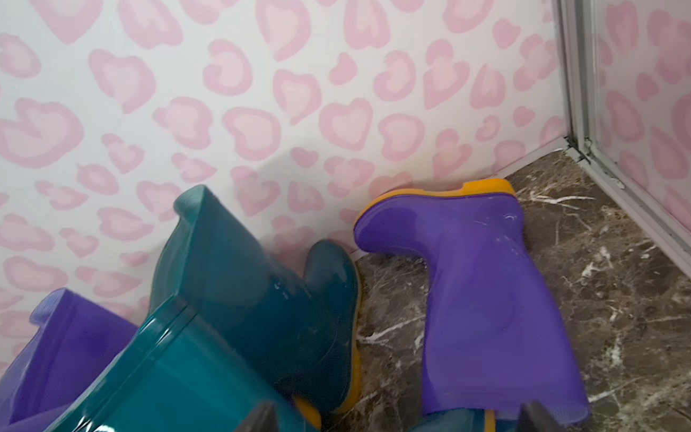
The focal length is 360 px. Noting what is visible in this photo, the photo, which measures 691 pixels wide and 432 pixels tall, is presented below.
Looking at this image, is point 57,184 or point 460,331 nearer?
point 460,331

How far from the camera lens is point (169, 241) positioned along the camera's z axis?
33.8cm

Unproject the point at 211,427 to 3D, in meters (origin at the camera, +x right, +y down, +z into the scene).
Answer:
(-0.086, 0.131, 0.251)

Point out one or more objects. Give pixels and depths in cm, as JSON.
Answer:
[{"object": "tilted dark teal boot", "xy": [164, 421], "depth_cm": 25.1}]

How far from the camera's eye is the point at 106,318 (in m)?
0.454

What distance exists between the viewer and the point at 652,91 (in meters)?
0.353

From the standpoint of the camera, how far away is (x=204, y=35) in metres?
0.403

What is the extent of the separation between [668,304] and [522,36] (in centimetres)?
33.2

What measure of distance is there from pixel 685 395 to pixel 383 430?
12.02 inches

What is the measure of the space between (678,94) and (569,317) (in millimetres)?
243

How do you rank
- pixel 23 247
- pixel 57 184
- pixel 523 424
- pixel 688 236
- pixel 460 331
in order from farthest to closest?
pixel 23 247 > pixel 57 184 > pixel 688 236 > pixel 460 331 > pixel 523 424

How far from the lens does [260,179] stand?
0.521m

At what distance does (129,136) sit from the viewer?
0.466 m

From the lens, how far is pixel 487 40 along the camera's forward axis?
0.425 meters

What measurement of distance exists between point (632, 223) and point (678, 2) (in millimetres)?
219

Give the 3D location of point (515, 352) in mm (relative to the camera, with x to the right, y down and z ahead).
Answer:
(164, 122, 321)

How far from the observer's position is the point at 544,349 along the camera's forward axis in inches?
12.17

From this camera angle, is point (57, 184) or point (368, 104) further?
point (57, 184)
